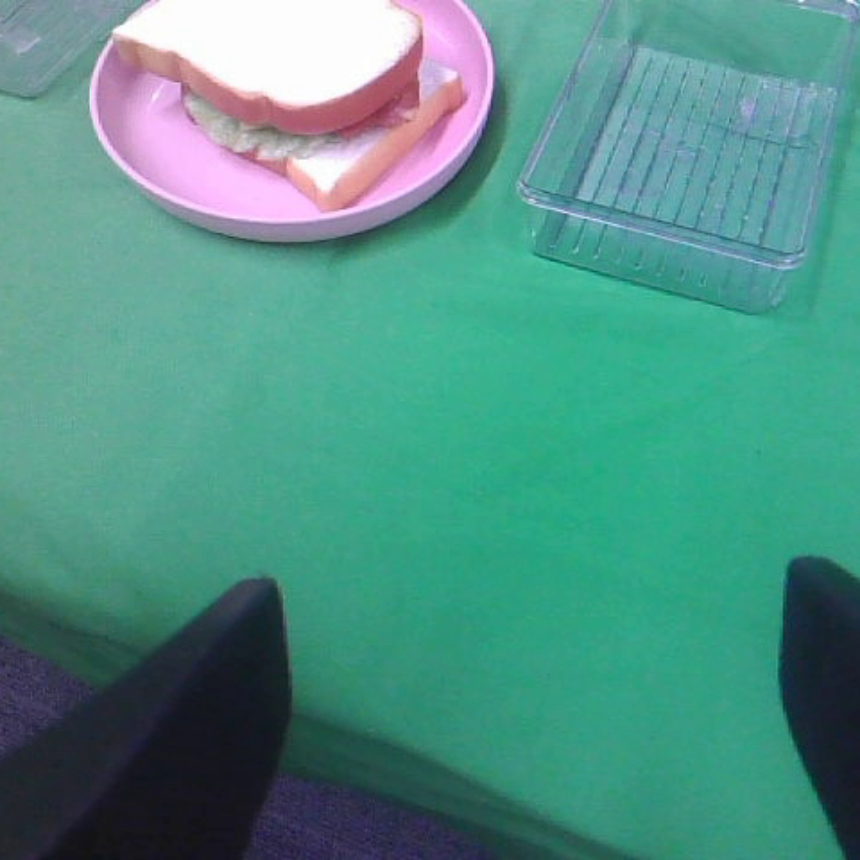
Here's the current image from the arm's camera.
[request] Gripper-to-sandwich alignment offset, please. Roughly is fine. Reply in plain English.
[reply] The horizontal and vertical correction to target the sandwich is 9 cm to the left and 6 cm up.
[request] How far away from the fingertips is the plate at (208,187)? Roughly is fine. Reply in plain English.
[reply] From the end effector fingertips to the plate at (208,187) it is 40 cm.
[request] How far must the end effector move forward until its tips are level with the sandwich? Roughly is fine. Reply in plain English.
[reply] Along the gripper's pointing direction, the sandwich lies ahead of the fingertips by 36 cm.
